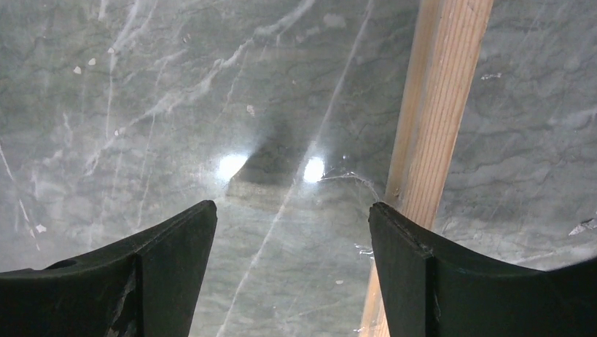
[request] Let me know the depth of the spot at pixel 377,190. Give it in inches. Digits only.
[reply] 6.1
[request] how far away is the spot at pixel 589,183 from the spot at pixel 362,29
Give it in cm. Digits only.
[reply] 11.8
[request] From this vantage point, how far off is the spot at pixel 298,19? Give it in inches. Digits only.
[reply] 5.2
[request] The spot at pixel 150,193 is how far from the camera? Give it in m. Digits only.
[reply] 0.184
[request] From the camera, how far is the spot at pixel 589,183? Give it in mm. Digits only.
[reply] 133
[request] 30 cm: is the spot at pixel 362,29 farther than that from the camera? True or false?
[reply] False
